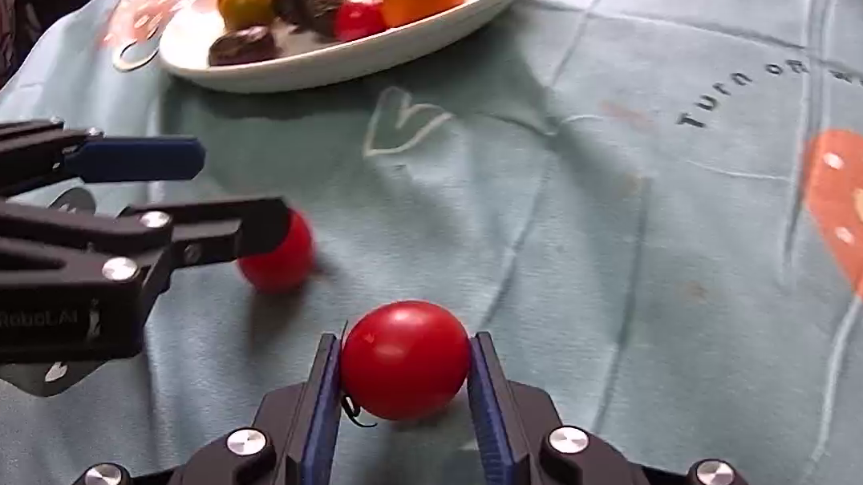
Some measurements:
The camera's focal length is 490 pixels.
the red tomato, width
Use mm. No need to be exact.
31 mm
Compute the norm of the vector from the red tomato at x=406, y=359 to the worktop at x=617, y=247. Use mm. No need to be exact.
86 mm
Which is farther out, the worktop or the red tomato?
the worktop
